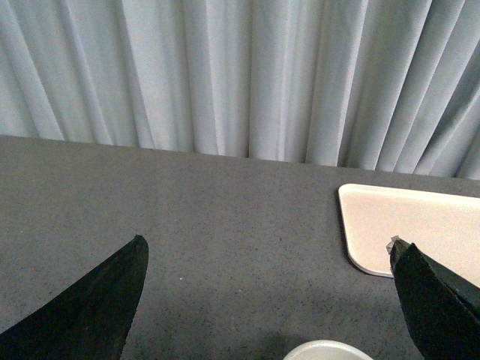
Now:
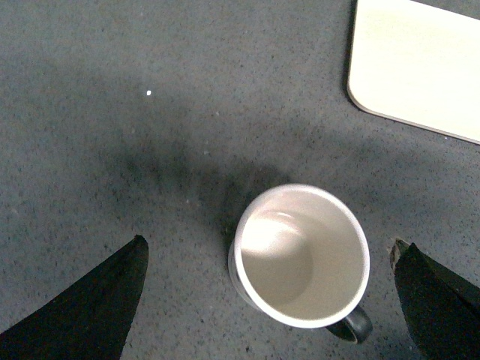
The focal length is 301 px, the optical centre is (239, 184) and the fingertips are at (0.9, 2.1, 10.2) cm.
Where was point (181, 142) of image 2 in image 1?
[210, 319]
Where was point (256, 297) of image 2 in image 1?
out of view
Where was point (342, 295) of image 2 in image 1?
out of view
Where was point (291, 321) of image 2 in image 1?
out of view
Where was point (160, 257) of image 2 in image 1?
out of view
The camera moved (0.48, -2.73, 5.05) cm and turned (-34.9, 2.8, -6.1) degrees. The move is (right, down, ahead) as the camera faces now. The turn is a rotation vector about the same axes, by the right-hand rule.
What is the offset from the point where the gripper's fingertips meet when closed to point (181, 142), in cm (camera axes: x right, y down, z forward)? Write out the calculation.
In image 1: (210, 319)
Lens distortion: small, but the point shifts too little to triangulate reliably
Depth: about 30.4 cm
Right of the camera = (x - centre x) * depth / focal length = (181 - 239) * 30.4 / 301 = -5.9 cm
Down from the camera = (y - centre y) * depth / focal length = (142 - 184) * 30.4 / 301 = -4.2 cm
From the fingertips = (right, down, depth) - fingertips = (-5.9, -4.2, 30.4) - (0.9, 2.1, 10.2) = (-6.8, -6.3, 20.2) cm
Between the fingers? no
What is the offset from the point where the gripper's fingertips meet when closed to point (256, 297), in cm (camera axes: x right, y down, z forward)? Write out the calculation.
In image 1: out of view, so can't triangulate
Depth: about 17.4 cm
Right of the camera = (x - centre x) * depth / focal length = (256 - 239) * 17.4 / 301 = 1.0 cm
Down from the camera = (y - centre y) * depth / focal length = (297 - 184) * 17.4 / 301 = 6.5 cm
From the fingertips = (right, down, depth) - fingertips = (1.0, 6.5, 17.4) - (0.9, 2.1, 10.2) = (0.1, 4.4, 7.2) cm
Between the fingers? no
